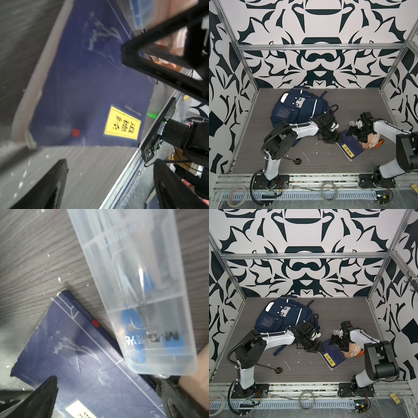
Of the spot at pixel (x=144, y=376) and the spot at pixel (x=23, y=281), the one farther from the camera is the spot at pixel (x=23, y=281).
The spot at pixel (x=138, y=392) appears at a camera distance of 10 cm.
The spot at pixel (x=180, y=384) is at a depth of 7 cm.
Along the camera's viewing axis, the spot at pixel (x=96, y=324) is 9 cm out.
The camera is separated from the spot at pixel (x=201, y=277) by 6 cm.
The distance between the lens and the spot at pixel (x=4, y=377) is 27 cm.
